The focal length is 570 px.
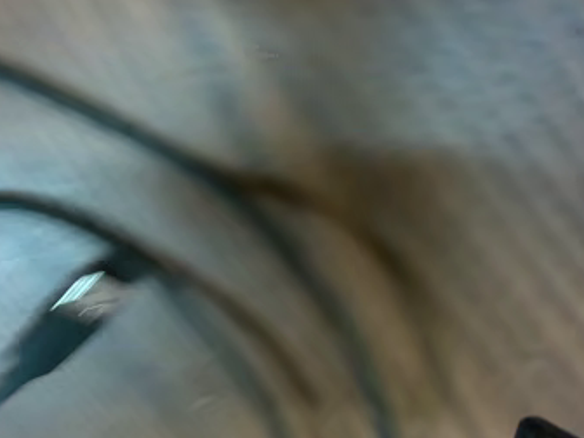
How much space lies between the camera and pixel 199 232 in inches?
5.45

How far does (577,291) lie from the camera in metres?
0.141

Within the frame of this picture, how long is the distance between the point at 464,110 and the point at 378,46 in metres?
0.024

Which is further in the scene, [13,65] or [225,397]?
[225,397]

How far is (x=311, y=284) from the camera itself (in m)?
0.142

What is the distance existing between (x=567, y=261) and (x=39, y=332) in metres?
0.137

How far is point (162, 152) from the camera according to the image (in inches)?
5.18

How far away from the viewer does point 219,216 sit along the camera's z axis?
137 mm

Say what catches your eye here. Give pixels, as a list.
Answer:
- cable (49, 341)

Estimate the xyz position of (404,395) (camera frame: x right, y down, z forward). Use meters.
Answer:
(0.030, 0.047, 0.153)

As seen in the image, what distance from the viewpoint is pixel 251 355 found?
0.492 ft

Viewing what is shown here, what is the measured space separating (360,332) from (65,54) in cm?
9.8

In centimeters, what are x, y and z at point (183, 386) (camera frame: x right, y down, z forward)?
(-3.1, 4.7, 15.4)

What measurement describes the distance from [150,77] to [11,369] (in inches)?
3.72

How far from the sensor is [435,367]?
150 mm

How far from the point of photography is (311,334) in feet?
0.483
